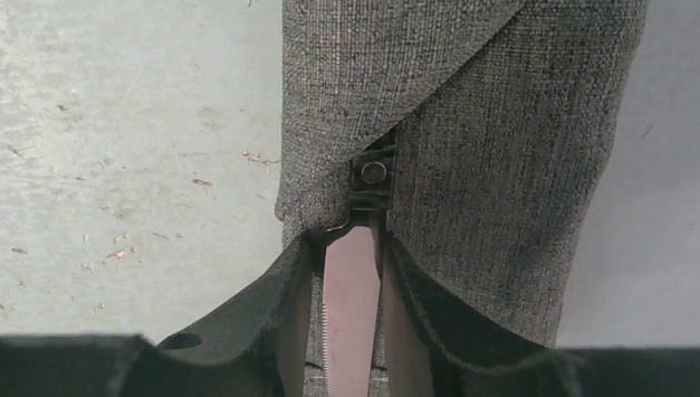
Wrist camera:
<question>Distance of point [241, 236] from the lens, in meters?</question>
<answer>0.160</answer>
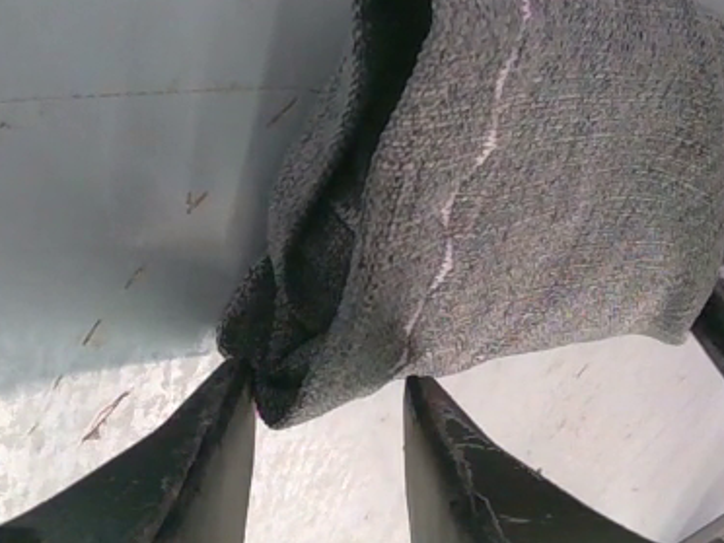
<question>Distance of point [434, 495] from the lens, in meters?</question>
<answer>0.098</answer>
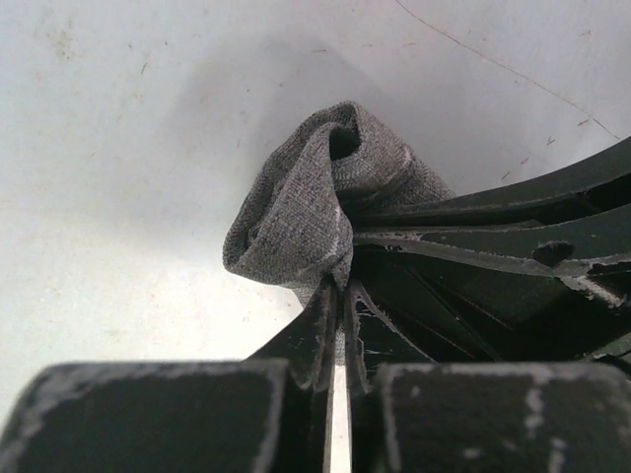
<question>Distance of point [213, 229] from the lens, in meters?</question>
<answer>0.161</answer>
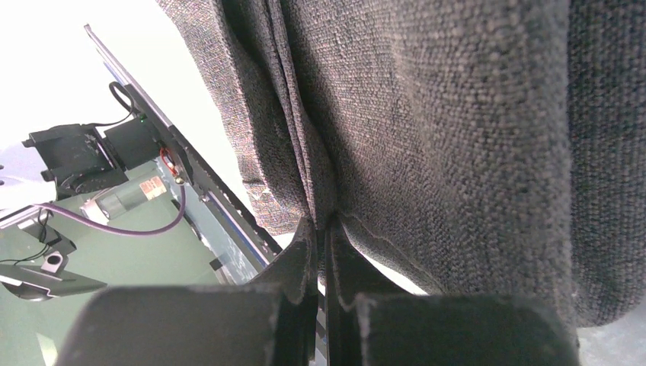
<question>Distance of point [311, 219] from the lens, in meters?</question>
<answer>0.134</answer>
